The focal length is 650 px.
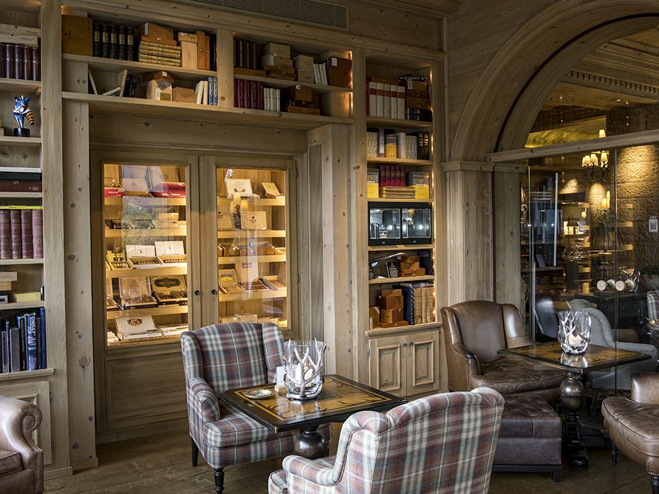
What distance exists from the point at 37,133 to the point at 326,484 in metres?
3.35

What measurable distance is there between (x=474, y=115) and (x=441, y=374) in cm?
243

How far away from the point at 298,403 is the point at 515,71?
375cm

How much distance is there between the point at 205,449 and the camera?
13.0 feet

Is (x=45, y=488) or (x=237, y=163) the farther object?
(x=237, y=163)

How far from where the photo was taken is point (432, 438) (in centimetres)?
236

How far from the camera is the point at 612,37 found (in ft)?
17.7

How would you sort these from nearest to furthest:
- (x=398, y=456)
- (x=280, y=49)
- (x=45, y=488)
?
1. (x=398, y=456)
2. (x=45, y=488)
3. (x=280, y=49)

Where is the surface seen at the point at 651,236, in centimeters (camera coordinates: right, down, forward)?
(236, -8, 474)

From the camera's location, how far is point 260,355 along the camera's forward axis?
15.0ft

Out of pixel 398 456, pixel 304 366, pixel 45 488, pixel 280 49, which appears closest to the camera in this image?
pixel 398 456

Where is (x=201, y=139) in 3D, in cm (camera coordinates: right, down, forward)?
(-106, -89, 547)

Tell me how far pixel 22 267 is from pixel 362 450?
326cm

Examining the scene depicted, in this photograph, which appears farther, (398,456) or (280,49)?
(280,49)

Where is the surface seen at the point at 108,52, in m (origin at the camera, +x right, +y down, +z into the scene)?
(-1.57, -1.38, 4.68)

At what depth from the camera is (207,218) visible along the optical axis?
559 centimetres

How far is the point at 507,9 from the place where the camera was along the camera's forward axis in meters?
5.54

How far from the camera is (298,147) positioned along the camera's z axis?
597 cm

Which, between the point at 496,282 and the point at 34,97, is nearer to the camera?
the point at 34,97

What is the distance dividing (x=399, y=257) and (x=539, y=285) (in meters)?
1.29

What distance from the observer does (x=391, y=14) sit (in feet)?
19.4

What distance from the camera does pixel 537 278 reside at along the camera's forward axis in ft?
19.1

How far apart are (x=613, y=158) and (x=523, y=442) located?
2.28 meters
